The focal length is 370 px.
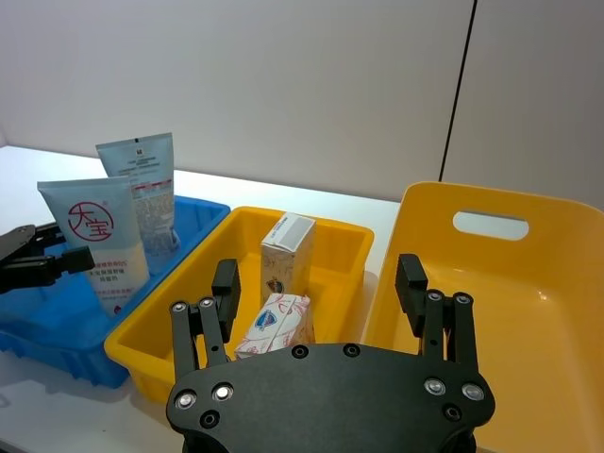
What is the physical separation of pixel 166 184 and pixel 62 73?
0.482 meters

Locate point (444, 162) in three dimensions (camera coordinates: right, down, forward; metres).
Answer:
(0.206, -0.091, 0.540)

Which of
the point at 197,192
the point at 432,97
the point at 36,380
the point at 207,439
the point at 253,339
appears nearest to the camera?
the point at 207,439

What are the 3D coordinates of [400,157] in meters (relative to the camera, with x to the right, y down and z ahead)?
(0.148, -0.104, 0.568)

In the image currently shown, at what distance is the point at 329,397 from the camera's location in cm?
10.6

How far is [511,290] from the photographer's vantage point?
1.401 feet

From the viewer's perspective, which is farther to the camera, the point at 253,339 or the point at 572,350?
the point at 572,350

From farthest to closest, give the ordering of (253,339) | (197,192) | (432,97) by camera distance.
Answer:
(197,192), (432,97), (253,339)

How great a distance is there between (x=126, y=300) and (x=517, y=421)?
35.6 centimetres

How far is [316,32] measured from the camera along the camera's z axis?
19.62 inches

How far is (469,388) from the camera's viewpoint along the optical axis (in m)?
0.108

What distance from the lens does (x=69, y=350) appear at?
29.6cm

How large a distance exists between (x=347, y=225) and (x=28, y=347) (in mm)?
343

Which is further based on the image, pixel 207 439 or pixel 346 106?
pixel 346 106

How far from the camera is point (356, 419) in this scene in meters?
0.100

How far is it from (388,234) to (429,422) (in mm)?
451

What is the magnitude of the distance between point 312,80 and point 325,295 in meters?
0.310

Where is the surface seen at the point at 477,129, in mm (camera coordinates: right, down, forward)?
(234, -129, 498)

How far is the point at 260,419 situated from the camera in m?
0.101

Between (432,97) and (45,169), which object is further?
(45,169)

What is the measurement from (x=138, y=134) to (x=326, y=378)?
2.335ft

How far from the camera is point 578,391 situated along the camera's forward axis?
319 millimetres

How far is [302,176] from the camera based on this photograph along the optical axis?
2.134 ft
